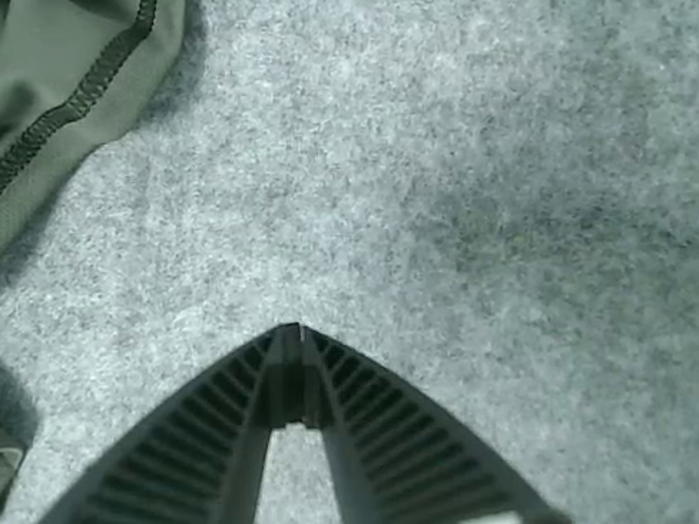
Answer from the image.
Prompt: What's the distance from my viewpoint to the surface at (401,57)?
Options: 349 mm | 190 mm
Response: 190 mm

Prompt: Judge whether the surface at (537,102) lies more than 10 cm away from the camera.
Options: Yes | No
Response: Yes

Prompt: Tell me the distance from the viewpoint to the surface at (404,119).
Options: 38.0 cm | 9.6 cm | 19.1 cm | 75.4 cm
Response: 19.1 cm

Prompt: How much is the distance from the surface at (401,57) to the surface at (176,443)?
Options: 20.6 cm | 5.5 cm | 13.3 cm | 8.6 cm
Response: 13.3 cm

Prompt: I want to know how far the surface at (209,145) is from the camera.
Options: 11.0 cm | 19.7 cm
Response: 19.7 cm

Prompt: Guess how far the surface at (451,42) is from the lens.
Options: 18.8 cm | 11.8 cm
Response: 18.8 cm

